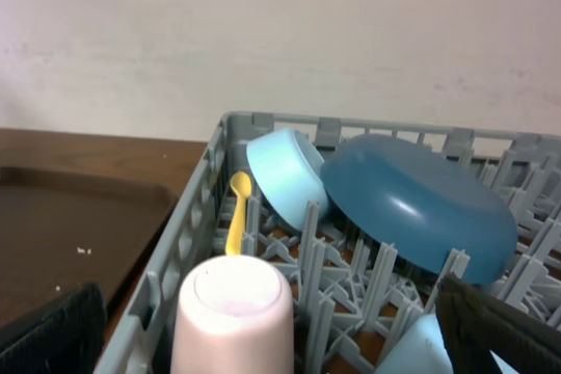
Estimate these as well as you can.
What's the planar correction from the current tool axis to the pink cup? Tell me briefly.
14 mm left and 48 mm down, then it's aligned.
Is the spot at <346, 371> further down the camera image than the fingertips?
Yes.
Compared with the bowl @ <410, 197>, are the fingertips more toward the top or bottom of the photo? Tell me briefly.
The fingertips are closer to the bottom edge than the bowl @ <410, 197>.
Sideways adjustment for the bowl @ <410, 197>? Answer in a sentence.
It's 121 mm right.
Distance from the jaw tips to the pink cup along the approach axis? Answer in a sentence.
It's 38 mm.
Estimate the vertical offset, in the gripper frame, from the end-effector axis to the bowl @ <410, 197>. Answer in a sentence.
In the gripper's frame, the vertical correction needed to align with the bowl @ <410, 197> is 55 mm down.
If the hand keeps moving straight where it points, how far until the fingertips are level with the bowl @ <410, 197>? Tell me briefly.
The bowl @ <410, 197>: 180 mm.
